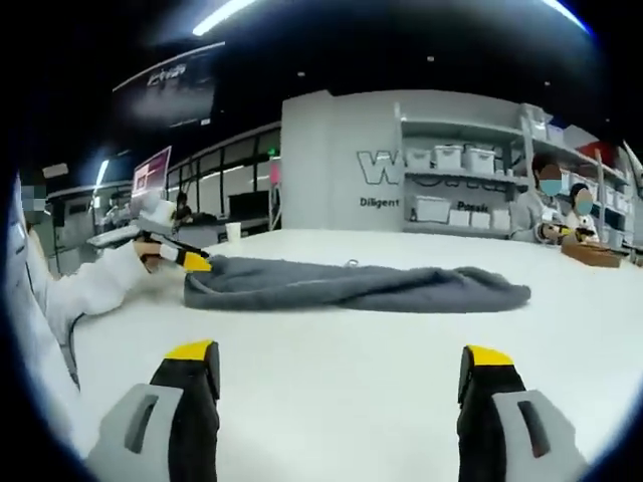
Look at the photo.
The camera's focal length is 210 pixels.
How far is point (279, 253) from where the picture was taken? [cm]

It's about 67.3 centimetres away.

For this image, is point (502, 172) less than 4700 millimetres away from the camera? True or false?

true

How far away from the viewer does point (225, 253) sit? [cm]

68.8 centimetres, roughly.

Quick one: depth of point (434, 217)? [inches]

Somewhere near 83.9 inches.

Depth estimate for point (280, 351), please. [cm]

Estimated at 20.8 centimetres.

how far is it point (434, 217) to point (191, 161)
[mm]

The distance is about 5416 millimetres.

